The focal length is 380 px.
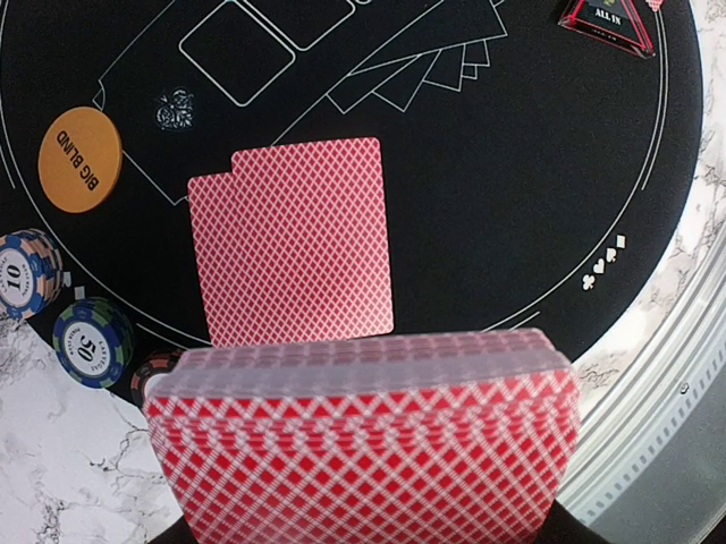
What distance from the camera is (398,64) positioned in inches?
5.87

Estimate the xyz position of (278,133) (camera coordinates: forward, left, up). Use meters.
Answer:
(0.150, 0.038, 0.061)

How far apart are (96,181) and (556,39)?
23.3 centimetres

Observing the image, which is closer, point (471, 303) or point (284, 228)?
point (284, 228)

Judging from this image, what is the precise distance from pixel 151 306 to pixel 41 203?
8.0 centimetres

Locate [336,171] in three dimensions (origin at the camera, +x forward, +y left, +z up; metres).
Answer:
(0.156, 0.014, 0.045)

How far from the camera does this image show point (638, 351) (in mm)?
213

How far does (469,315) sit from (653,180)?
145 mm

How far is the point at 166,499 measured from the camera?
186 millimetres

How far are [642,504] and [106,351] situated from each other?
0.453 metres

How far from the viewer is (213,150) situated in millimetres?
147

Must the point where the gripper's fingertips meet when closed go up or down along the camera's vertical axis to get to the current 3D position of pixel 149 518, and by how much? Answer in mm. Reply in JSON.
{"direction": "down", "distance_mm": 104}

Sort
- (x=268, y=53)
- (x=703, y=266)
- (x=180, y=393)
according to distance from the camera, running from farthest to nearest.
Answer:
(x=703, y=266) → (x=268, y=53) → (x=180, y=393)

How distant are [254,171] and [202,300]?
62mm

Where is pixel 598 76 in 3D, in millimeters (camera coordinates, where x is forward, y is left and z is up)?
(162, -124, 110)

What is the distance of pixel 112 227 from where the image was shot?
146 mm

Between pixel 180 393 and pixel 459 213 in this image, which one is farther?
pixel 459 213

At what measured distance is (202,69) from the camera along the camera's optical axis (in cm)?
13.7

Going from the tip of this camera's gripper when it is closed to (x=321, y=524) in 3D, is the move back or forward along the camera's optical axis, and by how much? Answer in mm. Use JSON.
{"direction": "back", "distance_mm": 42}

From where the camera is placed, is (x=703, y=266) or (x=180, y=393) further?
(x=703, y=266)

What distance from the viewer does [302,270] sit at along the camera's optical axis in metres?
0.164

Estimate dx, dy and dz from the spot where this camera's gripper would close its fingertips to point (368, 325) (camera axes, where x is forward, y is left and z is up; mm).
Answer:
(82, 2, 32)

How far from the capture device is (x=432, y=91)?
15.4 cm

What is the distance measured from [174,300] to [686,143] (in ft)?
1.026

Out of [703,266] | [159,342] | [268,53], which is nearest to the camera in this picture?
[268,53]

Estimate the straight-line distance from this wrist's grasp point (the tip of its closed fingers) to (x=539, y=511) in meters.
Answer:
0.049

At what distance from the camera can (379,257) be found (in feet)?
0.550
